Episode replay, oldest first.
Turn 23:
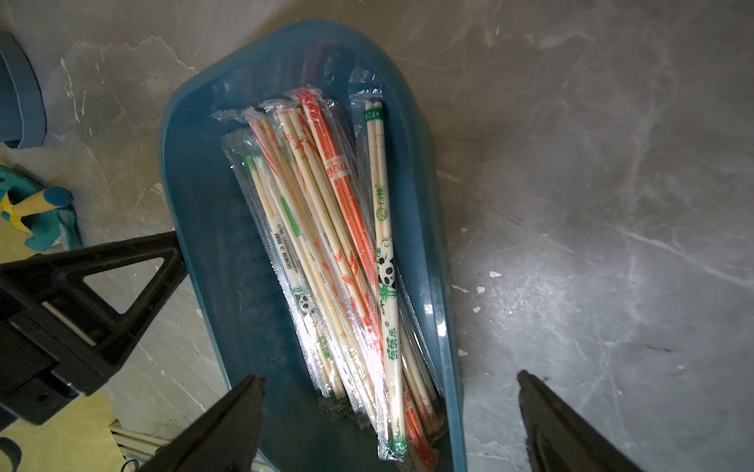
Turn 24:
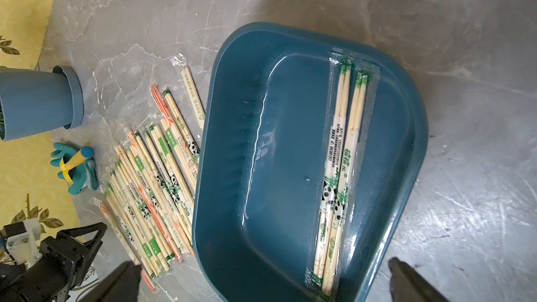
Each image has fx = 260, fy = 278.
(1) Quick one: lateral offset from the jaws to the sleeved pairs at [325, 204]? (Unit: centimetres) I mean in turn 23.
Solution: The lateral move that lines the hand up with the sleeved pairs at [325, 204] is 3.6 cm to the left.
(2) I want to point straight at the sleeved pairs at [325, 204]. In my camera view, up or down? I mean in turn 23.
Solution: For the fingers to point right at the sleeved pairs at [325, 204], the wrist-cam view says move up.
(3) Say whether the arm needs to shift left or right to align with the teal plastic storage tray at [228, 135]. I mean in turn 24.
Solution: The teal plastic storage tray at [228, 135] lies to the gripper's left.
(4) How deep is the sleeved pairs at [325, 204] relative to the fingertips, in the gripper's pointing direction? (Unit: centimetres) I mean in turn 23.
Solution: The remaining forward travel before the fingers are even with the sleeved pairs at [325, 204] is 9.6 cm.
